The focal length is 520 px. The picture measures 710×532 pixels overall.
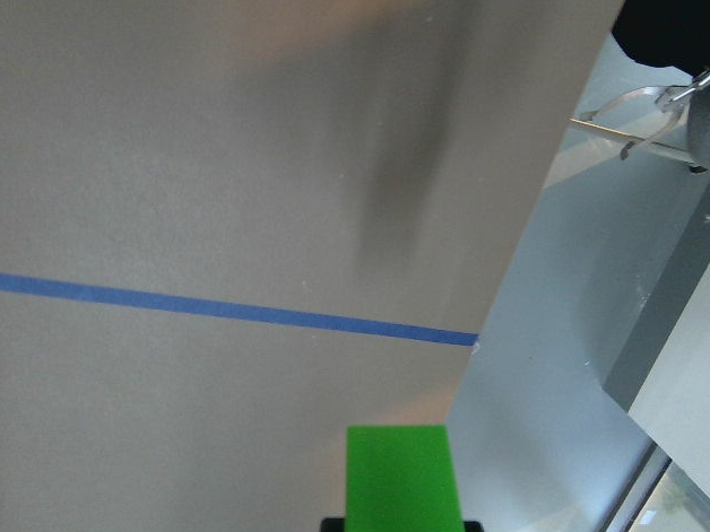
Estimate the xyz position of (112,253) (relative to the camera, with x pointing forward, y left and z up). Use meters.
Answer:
(0.316, 0.146, 0.008)

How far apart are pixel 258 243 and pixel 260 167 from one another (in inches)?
1.99

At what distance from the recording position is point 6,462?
375 millimetres

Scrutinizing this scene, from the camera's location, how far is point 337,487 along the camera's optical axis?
47.2 centimetres

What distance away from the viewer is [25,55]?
259 millimetres

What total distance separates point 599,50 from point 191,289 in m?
0.305

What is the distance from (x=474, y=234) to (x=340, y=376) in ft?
0.494

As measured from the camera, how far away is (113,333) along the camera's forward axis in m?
0.347

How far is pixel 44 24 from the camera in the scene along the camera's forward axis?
256mm

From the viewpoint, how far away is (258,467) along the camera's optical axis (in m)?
0.435

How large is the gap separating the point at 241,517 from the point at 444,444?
0.363 m

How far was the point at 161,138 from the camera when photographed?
0.955ft

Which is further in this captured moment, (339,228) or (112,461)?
(112,461)

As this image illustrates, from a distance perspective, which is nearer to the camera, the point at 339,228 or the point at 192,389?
the point at 339,228

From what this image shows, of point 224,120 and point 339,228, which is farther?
point 339,228

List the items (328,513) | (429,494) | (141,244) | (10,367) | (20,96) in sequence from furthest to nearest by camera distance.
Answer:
1. (328,513)
2. (10,367)
3. (141,244)
4. (20,96)
5. (429,494)

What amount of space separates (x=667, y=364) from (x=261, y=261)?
148.2 cm

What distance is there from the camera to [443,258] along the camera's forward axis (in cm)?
37.5

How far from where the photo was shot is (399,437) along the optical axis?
0.167 metres

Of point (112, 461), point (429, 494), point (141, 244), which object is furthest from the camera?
point (112, 461)

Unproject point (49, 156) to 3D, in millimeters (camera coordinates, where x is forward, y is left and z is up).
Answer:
(282, 164, 59)

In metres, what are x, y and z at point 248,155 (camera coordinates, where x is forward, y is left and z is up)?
(0.307, 0.063, 0.065)

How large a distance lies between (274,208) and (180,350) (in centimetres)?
12.4
